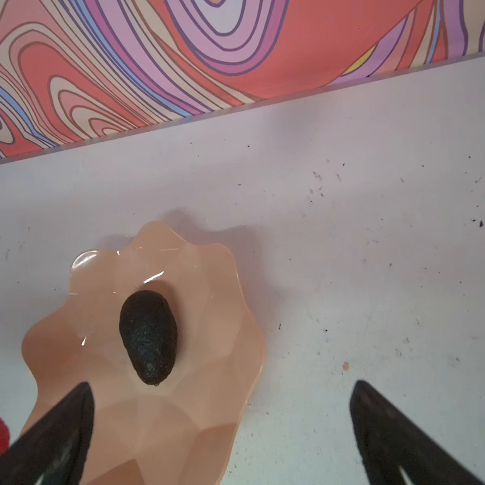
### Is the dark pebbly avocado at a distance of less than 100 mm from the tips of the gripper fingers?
no

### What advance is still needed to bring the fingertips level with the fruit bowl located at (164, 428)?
102 mm

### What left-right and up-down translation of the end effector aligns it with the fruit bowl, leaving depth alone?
left: 52 mm; down: 191 mm

